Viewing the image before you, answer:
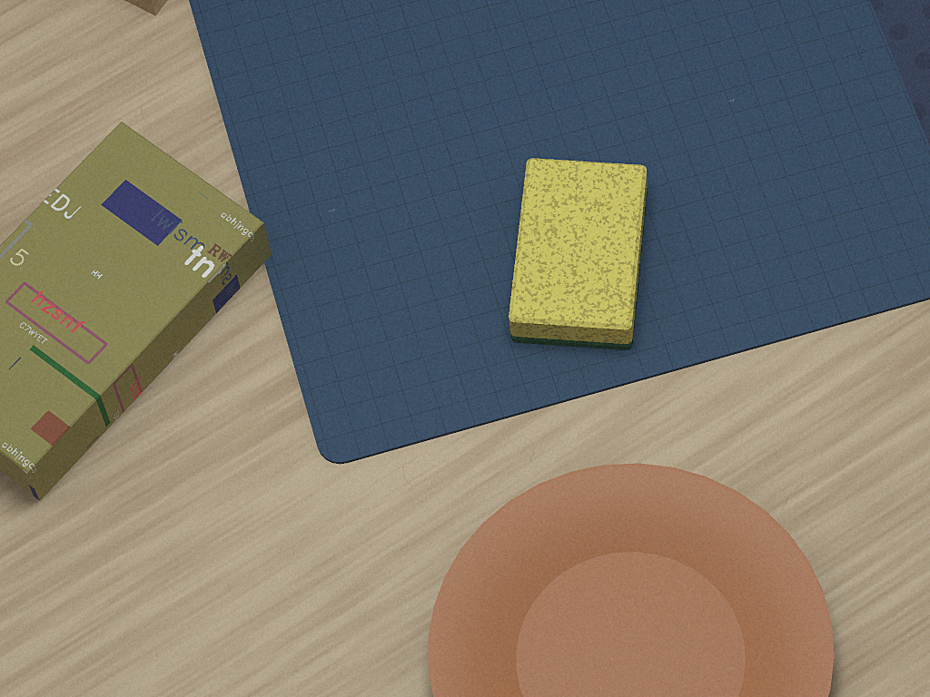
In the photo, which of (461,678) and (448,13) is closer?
(461,678)

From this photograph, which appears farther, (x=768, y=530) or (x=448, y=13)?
(x=448, y=13)

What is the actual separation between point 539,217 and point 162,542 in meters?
0.255

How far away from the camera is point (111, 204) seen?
64.72 inches

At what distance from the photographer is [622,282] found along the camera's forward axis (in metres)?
1.616

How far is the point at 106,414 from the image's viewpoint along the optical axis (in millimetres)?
1614

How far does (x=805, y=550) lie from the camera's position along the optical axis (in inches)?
61.96

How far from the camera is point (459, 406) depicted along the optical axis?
1.619 metres

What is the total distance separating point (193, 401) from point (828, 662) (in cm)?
35.3

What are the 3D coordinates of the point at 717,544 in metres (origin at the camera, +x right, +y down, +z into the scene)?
(0.125, 0.097, 1.567)

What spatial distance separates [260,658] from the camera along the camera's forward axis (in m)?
1.566

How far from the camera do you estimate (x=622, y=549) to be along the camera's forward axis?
1575 mm

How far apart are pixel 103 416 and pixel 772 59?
40.6 cm

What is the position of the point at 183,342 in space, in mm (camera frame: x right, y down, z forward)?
(-145, -3, 1639)

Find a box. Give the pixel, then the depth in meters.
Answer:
(108, 297), 1.619 meters

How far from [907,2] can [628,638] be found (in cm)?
136.2

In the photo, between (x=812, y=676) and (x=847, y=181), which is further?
(x=847, y=181)

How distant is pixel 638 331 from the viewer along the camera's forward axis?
1.632 meters
